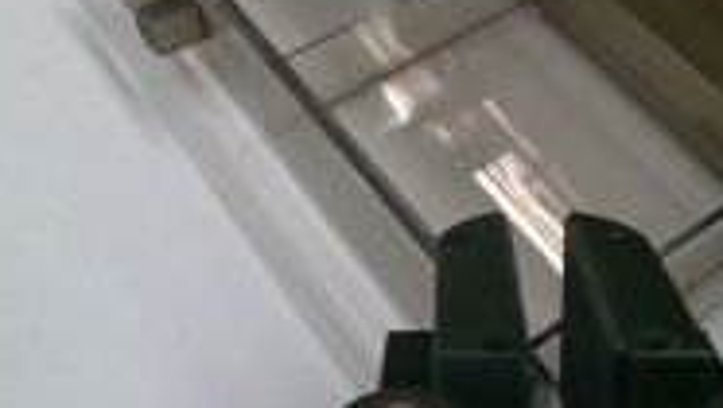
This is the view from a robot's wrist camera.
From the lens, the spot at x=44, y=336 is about 5.7 inches away.
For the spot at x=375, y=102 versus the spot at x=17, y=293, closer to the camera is the spot at x=17, y=293.
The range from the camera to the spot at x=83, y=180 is 6.4 inches.
